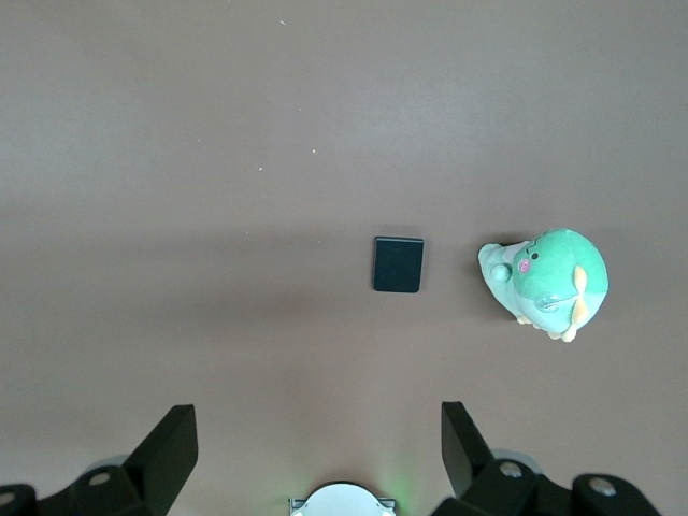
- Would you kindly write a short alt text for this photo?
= A robot gripper's view of a plush toy and a small dark rectangular object on a plain surface.
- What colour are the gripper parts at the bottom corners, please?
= Black
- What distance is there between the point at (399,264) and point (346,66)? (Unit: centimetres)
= 29.6
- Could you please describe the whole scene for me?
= A plush toy and a small dark rectangular object rest on a plain greyish-brown surface. Black gripper parts reach in from the bottom corners, and a rounded white object sits at the bottom edge between them. A few tiny light specks are scattered on the surface.
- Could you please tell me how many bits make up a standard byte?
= Eight bits
